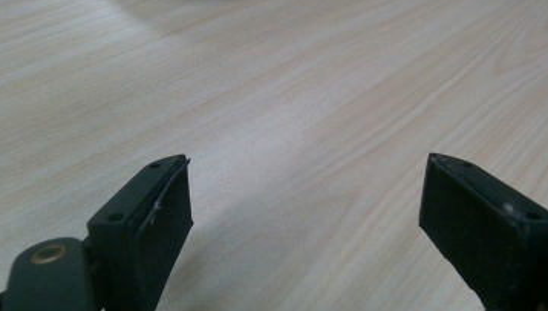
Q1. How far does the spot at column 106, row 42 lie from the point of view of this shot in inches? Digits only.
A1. 6.3

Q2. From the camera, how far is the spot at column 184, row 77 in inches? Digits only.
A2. 6.3

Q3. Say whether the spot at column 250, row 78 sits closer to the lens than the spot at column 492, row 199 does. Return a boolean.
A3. False

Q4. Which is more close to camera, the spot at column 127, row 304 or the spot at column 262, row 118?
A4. spot at column 127, row 304

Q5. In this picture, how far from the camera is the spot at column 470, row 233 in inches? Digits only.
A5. 3.1

